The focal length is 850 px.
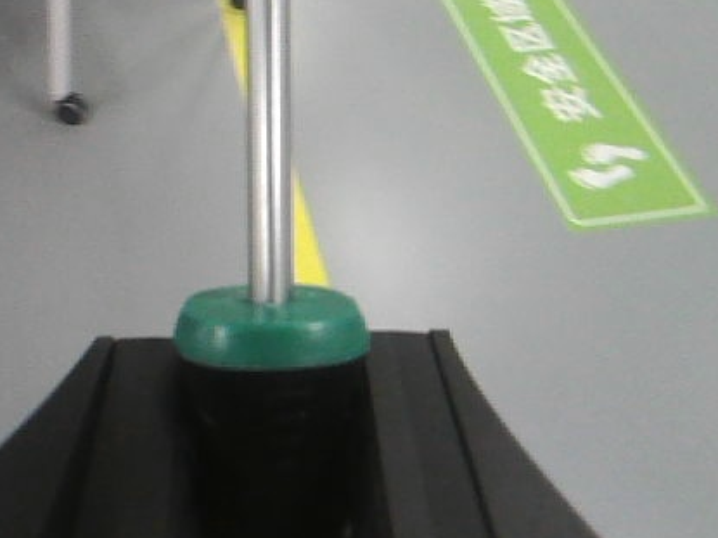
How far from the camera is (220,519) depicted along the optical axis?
0.101 meters

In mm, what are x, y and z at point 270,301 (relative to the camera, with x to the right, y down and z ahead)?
(-12, 4, 115)

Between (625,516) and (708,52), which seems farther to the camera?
(708,52)

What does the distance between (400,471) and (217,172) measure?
1482 mm

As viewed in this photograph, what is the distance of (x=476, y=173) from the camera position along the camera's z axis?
5.276 ft

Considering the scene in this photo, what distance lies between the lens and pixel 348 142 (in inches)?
63.63

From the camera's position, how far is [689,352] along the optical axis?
143.2cm

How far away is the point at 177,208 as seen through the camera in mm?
1471

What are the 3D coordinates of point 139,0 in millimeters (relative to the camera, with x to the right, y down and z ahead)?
(-483, -592, 1810)

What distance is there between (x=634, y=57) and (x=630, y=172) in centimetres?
35.9

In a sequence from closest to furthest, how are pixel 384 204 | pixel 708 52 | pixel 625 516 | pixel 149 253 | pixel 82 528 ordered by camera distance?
pixel 82 528
pixel 625 516
pixel 149 253
pixel 384 204
pixel 708 52

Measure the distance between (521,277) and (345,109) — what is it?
483mm

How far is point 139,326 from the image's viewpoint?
4.325 ft

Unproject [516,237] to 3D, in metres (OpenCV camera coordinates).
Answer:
(0.272, -0.057, 1.527)

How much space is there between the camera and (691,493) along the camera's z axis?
1289 millimetres

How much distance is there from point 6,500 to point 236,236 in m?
1.376

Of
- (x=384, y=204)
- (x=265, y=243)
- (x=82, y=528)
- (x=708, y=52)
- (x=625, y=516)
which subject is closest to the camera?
(x=82, y=528)

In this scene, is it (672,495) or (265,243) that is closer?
(265,243)

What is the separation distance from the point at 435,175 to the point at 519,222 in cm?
17.3

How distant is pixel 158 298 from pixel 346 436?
1.293 m

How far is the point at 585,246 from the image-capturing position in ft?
5.030

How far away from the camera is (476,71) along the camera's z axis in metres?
1.789

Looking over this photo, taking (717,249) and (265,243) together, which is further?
(717,249)
